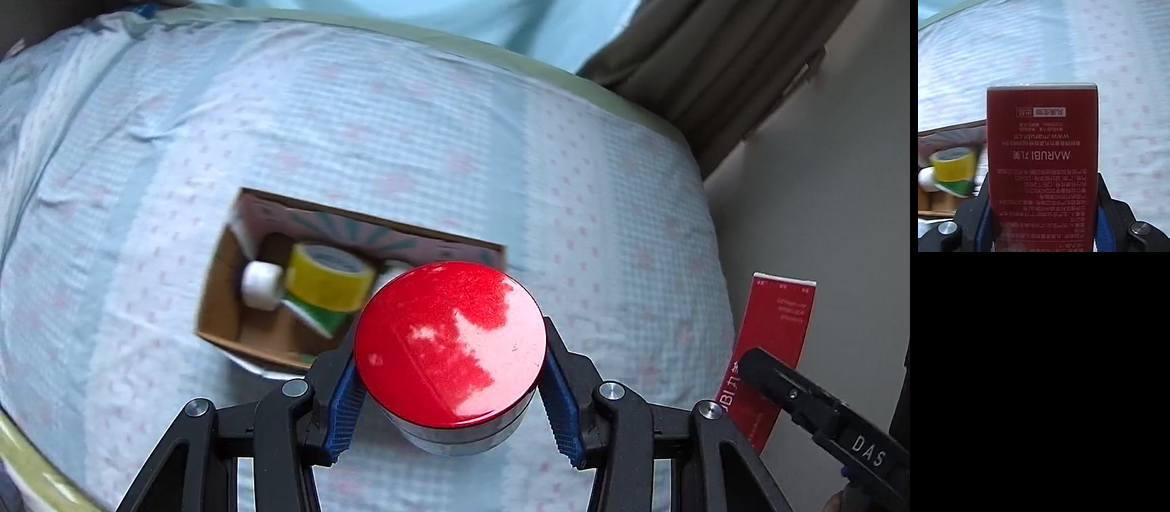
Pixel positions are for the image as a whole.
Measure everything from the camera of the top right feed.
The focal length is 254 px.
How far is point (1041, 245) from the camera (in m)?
0.09
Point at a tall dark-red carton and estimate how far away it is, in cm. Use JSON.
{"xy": [1043, 185], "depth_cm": 8.8}
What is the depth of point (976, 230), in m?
0.08
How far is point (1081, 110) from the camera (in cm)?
8.7
